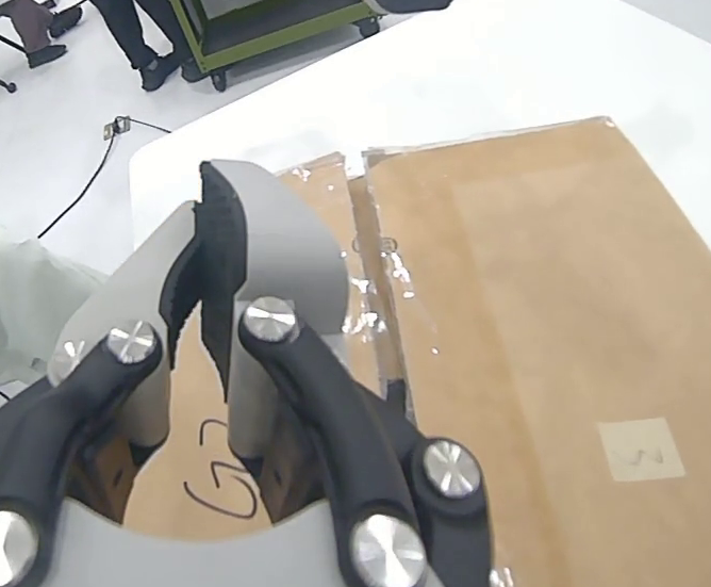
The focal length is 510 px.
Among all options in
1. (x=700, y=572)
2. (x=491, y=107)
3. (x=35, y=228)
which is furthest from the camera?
(x=35, y=228)

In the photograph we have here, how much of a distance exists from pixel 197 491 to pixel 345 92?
508 millimetres

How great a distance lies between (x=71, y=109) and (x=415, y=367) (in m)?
2.268

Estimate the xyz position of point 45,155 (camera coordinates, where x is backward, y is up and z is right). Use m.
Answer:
(-1.766, 0.531, -1.236)

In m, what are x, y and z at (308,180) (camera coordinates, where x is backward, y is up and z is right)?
(-0.279, 0.060, -0.027)

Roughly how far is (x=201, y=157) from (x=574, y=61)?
1.358 feet

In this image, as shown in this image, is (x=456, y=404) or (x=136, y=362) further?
(x=456, y=404)

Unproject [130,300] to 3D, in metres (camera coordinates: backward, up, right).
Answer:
(-0.089, -0.002, -0.042)

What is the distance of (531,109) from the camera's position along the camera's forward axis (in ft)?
1.675

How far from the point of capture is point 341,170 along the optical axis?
275mm

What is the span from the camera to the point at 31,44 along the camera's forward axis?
7.197 feet

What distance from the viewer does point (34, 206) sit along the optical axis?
5.234 feet

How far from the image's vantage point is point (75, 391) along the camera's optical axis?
0.237ft

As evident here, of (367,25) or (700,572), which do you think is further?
(367,25)

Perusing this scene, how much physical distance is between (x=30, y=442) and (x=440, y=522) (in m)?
0.055

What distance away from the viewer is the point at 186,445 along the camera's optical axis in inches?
8.51

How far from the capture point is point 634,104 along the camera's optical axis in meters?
0.483

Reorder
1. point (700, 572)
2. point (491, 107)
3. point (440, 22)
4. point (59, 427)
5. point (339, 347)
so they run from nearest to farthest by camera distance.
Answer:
point (59, 427) < point (339, 347) < point (700, 572) < point (491, 107) < point (440, 22)

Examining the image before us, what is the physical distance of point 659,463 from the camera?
0.183 meters

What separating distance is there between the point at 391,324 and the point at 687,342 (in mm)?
99

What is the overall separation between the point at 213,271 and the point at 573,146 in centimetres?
21.1

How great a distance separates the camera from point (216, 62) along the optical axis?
1.639m
